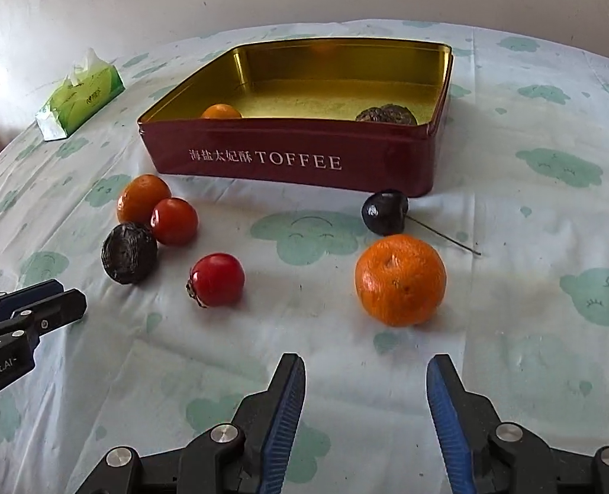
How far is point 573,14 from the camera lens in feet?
1.411

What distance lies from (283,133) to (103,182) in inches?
8.35

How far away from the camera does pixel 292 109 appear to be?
1.086ft

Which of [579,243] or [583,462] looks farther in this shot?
[579,243]

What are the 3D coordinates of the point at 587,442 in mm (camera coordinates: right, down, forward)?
(119, 85, 104)

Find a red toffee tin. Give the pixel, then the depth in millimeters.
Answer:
(296,160), 235 millimeters

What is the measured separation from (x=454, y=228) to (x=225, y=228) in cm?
14.2

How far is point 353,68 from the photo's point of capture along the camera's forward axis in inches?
13.58

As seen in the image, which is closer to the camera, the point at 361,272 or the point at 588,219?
the point at 361,272

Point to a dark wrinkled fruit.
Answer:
(386, 115)

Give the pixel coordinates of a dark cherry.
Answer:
(384, 211)

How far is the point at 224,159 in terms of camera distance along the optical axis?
0.258 meters

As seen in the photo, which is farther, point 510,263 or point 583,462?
point 510,263

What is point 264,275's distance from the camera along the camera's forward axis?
7.95 inches

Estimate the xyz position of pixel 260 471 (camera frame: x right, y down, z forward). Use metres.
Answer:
(-0.011, 0.047, 0.067)

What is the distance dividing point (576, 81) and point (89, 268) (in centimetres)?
54.6

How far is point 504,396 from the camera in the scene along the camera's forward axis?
130 mm

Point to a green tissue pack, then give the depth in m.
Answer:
(80, 97), 0.447 m

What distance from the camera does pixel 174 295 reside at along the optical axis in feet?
0.670

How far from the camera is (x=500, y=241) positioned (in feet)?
0.609

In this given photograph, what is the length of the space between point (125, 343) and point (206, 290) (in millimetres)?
64
